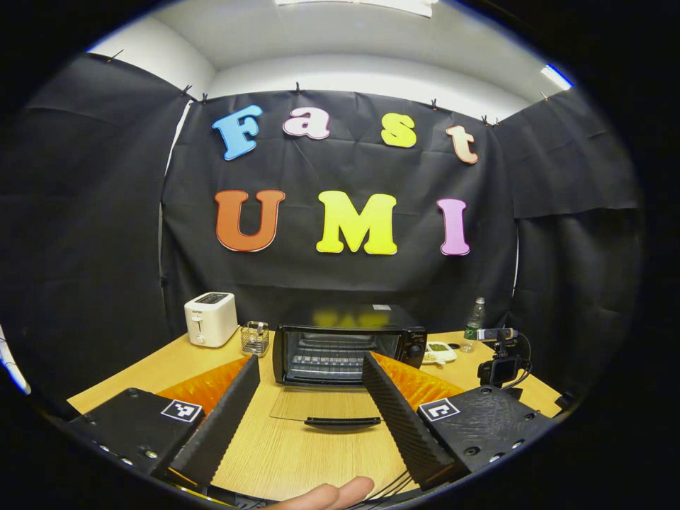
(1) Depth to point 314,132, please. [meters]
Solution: 0.886
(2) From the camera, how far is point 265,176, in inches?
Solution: 33.8
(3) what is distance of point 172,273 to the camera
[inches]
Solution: 30.1
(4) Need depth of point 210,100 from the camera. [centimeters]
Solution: 80.4
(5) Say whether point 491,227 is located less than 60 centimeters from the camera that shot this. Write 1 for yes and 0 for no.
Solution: 0
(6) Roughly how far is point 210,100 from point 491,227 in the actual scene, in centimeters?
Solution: 163.3
